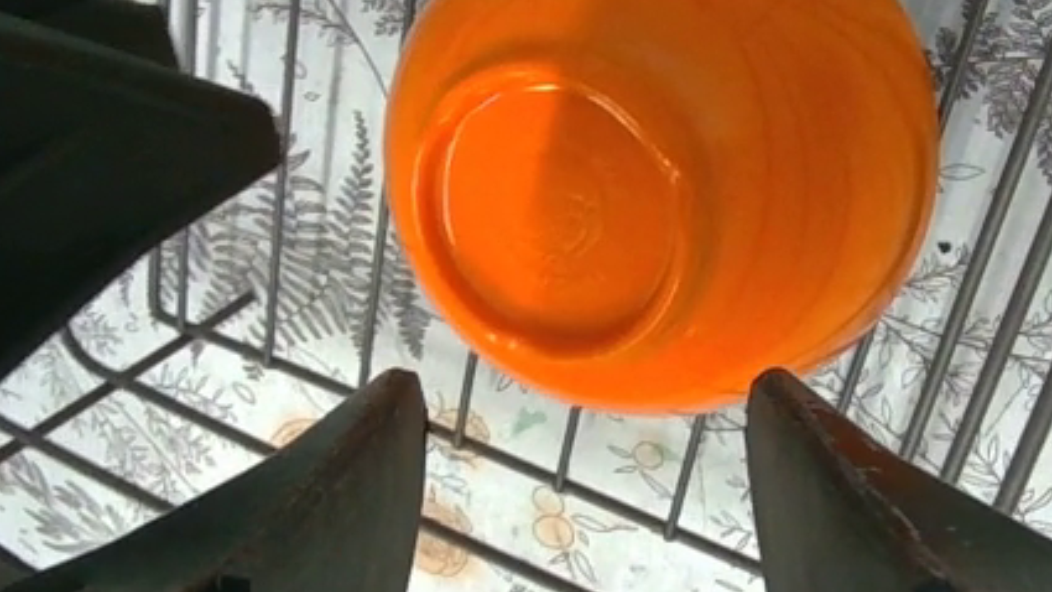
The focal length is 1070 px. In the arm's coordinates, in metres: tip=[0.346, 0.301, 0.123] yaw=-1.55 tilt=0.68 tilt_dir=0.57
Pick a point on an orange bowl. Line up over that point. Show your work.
Orange bowl: at (662, 132)
Spot straight below the gripper: (671, 301)
Offset right in the picture: about -0.002 m
Offset up in the picture: about 0.028 m
Picture right, in the arm's axes = (cos(yaw), sin(yaw)) = (cos(-1.55), sin(-1.55)) = (0.021, -1.000)
Picture up, in the arm's axes = (-sin(yaw), cos(yaw)) = (1.000, 0.021)
Move = offset right * picture right + offset up * picture up = -0.002 * (0.021, -1.000) + 0.028 * (1.000, 0.021) = (0.028, 0.003) m
Target = tip + move = (0.346, 0.301) + (0.028, 0.003) = (0.374, 0.304) m
Distance to move = sqrt(0.028^2 + 0.003^2) = 0.028 m
Lined up already (within 0.02 m)? 0.028 >= 0.02, so no
